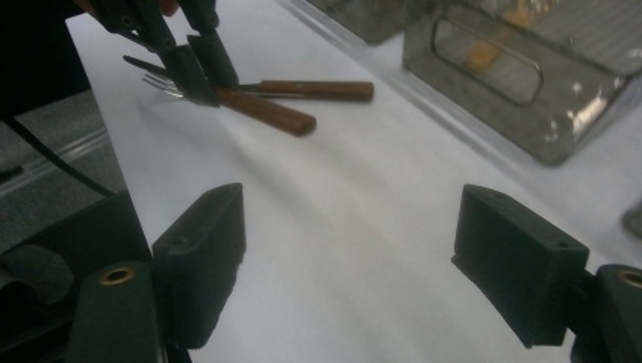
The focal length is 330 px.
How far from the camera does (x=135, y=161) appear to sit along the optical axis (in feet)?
0.852

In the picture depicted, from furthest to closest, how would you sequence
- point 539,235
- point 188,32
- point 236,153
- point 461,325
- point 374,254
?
1. point 188,32
2. point 236,153
3. point 374,254
4. point 461,325
5. point 539,235

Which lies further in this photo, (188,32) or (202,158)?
(188,32)

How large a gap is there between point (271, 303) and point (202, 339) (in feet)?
0.401

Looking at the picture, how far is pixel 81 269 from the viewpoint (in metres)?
0.282

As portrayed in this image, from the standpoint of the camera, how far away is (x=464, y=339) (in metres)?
0.167

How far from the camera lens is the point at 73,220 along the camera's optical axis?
0.389 meters

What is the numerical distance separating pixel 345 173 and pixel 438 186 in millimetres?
63

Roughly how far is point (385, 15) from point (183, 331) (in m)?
0.300

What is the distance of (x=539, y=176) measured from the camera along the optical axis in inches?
8.51

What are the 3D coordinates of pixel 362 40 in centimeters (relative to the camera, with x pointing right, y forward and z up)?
(4.1, 32.1, 13.9)

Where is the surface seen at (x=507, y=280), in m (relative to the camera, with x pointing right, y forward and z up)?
(0.045, 0.078, -0.024)

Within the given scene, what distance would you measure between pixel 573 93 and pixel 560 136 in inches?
1.24

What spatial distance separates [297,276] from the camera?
19.4 centimetres

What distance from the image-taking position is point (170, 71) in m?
0.199

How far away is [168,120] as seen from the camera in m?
0.283

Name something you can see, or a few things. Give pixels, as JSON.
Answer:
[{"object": "wooden-handled fork", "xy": [265, 111]}]

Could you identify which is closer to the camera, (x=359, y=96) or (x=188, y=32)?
(x=359, y=96)
